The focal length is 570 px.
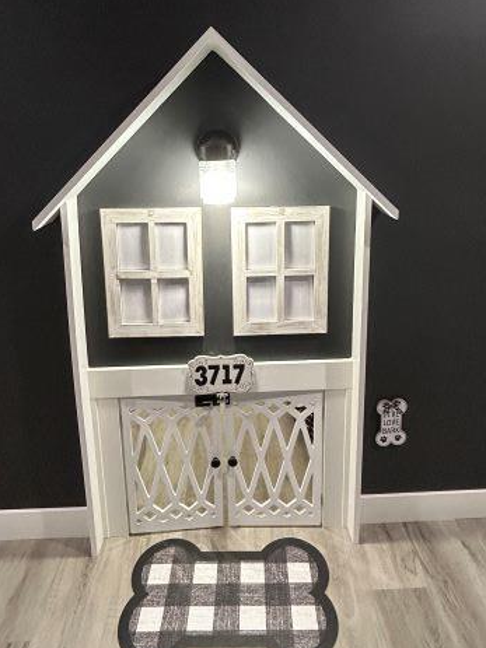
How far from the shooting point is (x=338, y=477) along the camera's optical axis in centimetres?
204

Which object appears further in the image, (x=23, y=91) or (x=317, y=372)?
(x=317, y=372)

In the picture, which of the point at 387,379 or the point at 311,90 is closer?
the point at 311,90

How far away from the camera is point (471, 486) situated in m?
2.15

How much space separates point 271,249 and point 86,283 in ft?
1.91

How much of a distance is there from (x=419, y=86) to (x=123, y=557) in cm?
177

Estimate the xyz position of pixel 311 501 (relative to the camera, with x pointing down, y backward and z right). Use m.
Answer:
(0.60, -2.07, 0.24)

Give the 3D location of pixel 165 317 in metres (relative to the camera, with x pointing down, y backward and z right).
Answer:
(-0.03, -1.82, -0.24)

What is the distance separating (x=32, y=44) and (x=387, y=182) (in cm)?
113

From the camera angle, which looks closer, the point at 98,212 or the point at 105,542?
the point at 98,212

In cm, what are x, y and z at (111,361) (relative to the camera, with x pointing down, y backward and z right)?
(11, -187, -42)

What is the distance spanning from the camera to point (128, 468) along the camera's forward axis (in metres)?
1.97

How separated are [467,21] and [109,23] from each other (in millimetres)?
1039

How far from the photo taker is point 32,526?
2.11 meters

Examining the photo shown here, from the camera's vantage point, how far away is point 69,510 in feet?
6.87

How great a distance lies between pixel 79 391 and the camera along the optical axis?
180cm

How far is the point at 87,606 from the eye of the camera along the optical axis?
185cm

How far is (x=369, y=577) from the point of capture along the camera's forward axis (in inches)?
76.0

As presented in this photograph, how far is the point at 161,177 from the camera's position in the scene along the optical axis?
66.3 inches

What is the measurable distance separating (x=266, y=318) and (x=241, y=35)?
2.81ft

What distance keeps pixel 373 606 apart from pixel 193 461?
838 millimetres
